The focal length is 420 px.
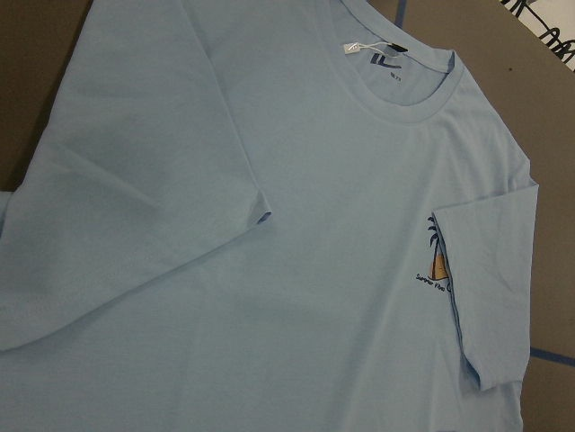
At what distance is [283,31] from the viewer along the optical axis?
33.0 cm

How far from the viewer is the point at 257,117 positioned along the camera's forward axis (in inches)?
12.19

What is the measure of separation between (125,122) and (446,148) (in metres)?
0.311

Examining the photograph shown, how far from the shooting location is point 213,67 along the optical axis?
0.965 ft

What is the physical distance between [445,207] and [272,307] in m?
0.215

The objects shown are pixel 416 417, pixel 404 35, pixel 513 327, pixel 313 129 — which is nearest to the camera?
pixel 313 129

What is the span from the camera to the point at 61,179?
0.776 feet

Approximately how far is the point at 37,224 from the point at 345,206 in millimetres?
220

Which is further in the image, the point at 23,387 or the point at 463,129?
the point at 463,129

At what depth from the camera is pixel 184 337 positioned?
26.5 cm

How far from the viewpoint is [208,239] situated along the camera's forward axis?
0.280 m

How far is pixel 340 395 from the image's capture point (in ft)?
1.061

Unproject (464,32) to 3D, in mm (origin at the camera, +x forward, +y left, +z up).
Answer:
(463, -196, 206)

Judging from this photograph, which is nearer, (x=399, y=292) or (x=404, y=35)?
(x=399, y=292)

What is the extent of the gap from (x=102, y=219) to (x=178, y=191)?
4.9cm

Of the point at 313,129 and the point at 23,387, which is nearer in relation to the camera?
the point at 23,387

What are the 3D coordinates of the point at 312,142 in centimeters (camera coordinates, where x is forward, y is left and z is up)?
(33.4, -1.9, 6.1)

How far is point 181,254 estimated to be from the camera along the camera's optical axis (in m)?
0.268

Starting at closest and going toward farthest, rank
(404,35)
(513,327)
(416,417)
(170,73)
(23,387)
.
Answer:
(23,387) → (170,73) → (416,417) → (404,35) → (513,327)

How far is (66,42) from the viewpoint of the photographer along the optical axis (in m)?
0.245

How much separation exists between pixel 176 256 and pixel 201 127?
89mm

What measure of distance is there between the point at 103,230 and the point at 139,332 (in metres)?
0.064

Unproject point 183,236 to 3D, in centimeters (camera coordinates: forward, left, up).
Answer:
(27.0, 6.7, -1.1)
